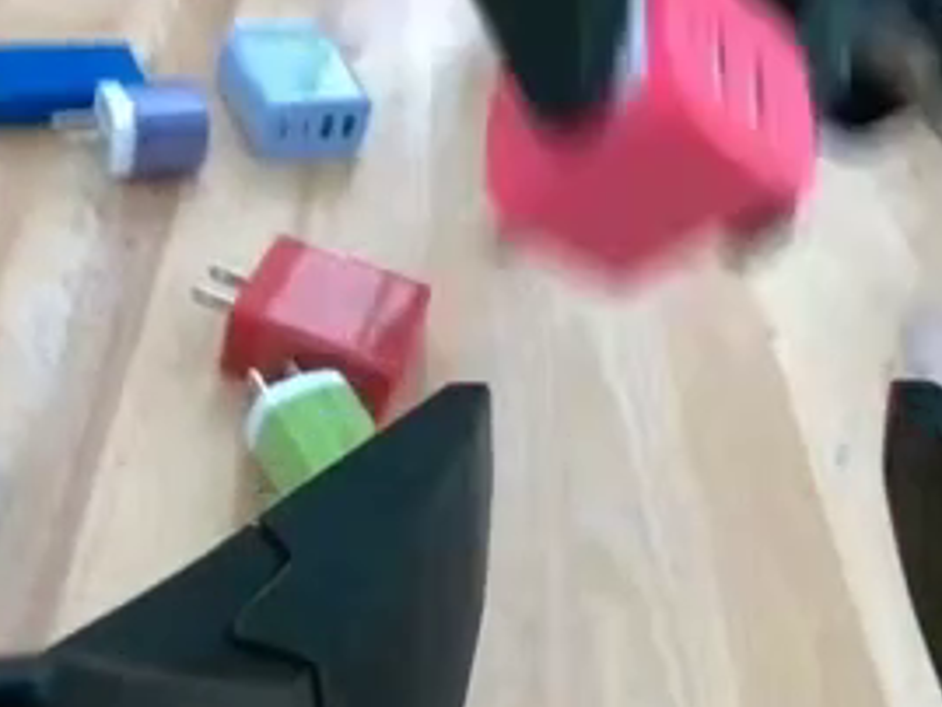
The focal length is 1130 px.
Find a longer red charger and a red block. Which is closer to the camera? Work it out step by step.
Longer red charger: at (327, 313), depth ~ 35.6 cm
Red block: at (614, 190), depth ~ 16.0 cm
Depths: 16.0 < 35.6
Closer: red block
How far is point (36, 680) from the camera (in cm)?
3.5
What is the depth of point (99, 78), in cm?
42.7
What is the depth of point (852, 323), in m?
0.48
